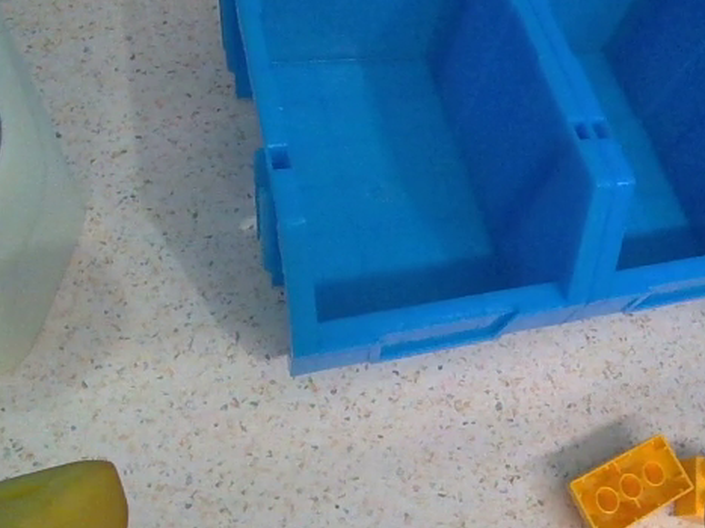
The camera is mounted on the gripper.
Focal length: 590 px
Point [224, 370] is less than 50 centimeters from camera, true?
Yes.

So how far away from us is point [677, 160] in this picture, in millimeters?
397 millimeters.

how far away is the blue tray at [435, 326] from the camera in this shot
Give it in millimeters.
277 millimeters.

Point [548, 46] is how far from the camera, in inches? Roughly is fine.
11 inches.

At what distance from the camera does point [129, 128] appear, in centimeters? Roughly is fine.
37 centimeters.

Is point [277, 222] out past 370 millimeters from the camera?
No.

